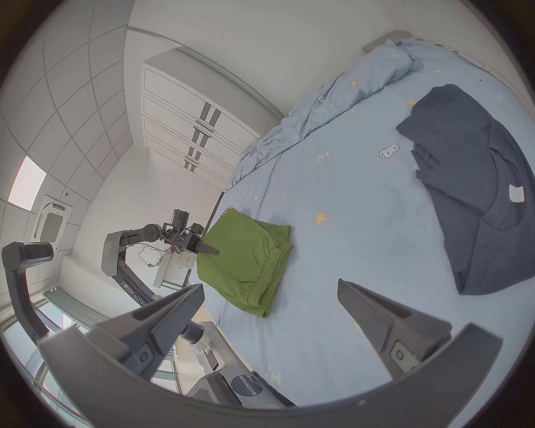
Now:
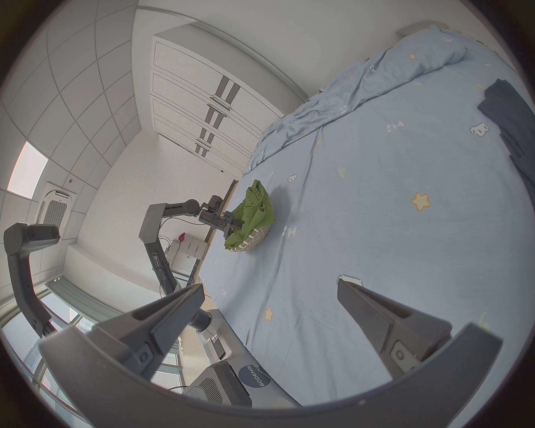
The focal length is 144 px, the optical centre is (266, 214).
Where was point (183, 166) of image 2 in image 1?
[173, 179]
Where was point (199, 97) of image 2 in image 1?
[185, 120]
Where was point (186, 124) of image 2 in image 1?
[175, 142]
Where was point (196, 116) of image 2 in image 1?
[184, 136]
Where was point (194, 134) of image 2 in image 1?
[183, 151]
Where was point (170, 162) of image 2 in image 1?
[160, 176]
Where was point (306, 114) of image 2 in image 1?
[270, 141]
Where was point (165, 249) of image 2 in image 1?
[156, 262]
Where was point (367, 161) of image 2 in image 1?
[298, 187]
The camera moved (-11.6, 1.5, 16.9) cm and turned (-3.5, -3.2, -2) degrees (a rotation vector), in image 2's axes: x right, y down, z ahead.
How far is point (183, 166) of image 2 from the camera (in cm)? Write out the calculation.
In image 1: (173, 179)
Lens distortion: too large to triangulate
Depth by eye ~ 301.7 cm
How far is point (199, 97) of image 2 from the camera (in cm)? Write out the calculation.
In image 1: (185, 120)
Lens distortion: too large to triangulate
Depth by eye ~ 115.1 cm
